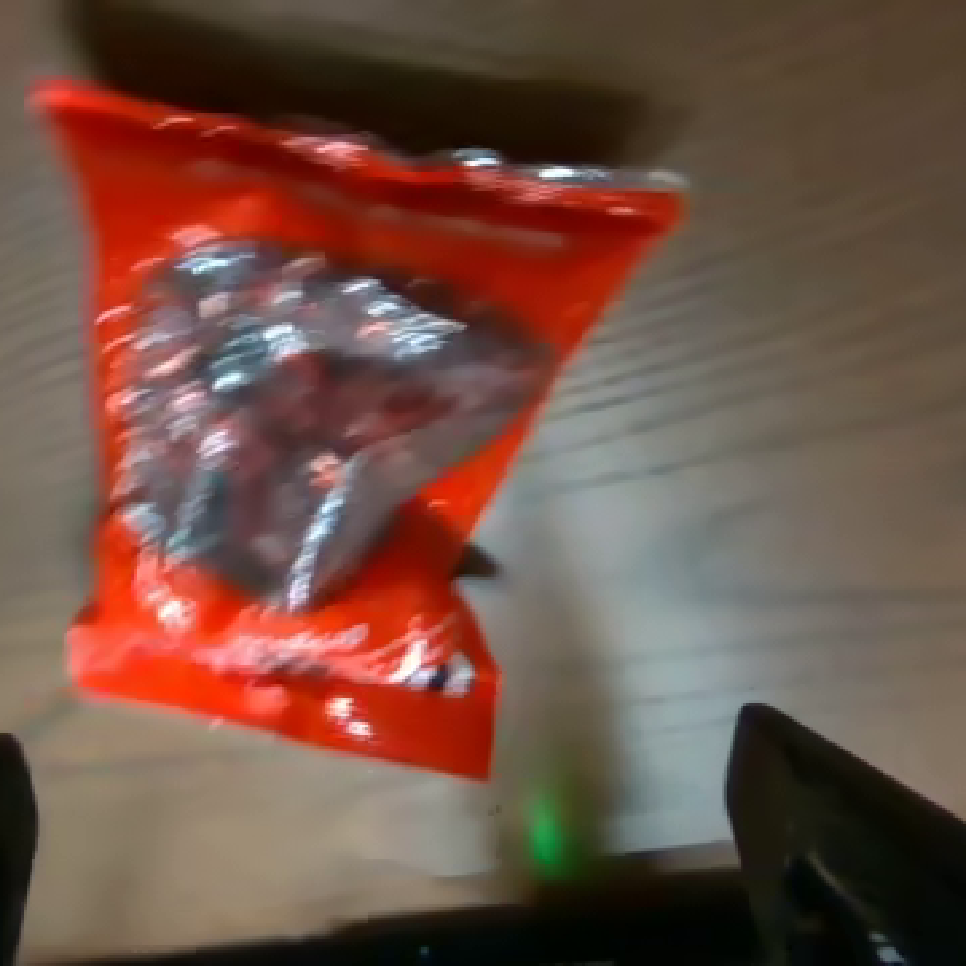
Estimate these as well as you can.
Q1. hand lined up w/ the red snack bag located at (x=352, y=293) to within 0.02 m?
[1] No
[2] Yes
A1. 1

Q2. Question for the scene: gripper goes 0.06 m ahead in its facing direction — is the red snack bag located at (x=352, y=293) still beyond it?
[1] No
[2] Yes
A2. 2

